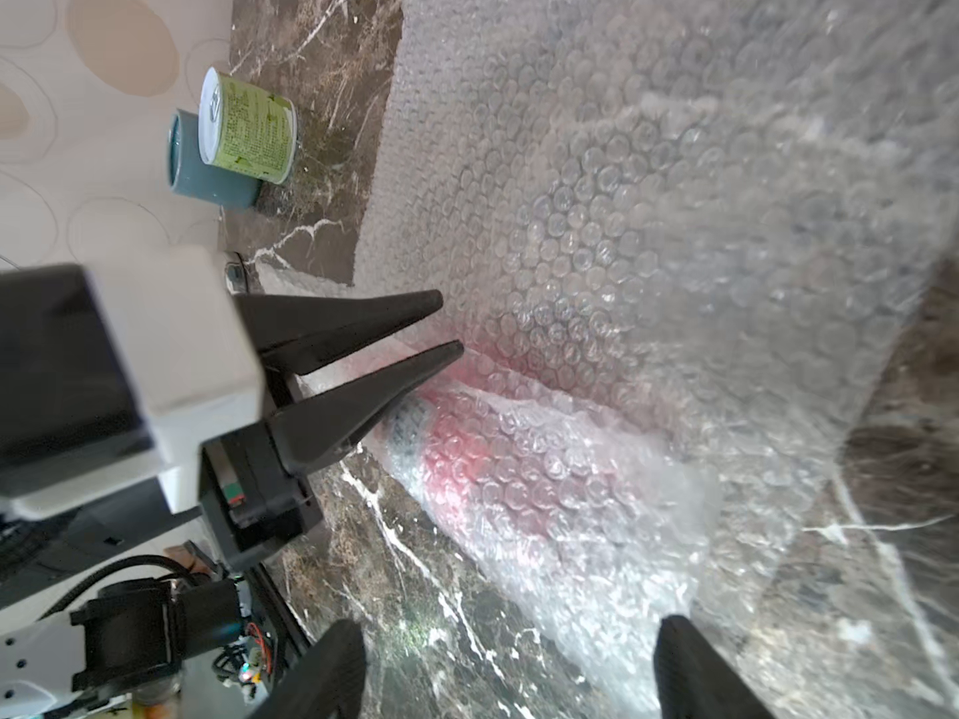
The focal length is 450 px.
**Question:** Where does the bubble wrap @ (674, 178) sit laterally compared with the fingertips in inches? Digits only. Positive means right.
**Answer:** 2.4

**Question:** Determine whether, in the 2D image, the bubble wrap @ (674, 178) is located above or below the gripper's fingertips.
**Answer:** above

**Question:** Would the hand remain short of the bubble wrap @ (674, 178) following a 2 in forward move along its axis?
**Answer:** yes

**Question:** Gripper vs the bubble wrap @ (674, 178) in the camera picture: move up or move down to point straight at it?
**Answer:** up

